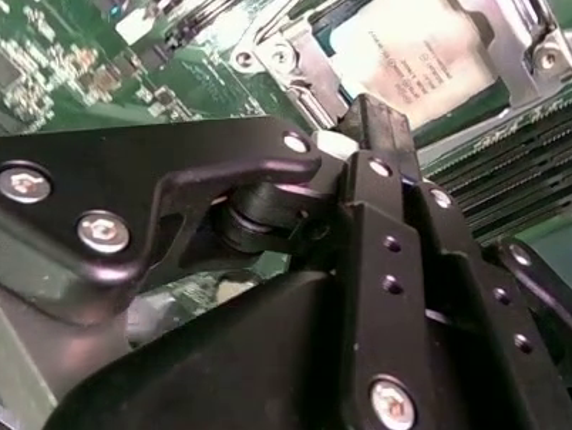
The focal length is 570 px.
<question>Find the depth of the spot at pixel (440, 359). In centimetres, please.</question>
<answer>9 centimetres</answer>
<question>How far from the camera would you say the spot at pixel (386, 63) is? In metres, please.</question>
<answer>0.17 metres</answer>
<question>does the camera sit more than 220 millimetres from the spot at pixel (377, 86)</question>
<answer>no</answer>
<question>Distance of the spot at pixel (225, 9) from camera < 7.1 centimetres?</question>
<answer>no</answer>
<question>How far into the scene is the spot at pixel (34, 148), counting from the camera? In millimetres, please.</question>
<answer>83 millimetres</answer>
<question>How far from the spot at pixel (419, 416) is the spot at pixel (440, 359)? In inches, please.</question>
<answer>1 inch</answer>
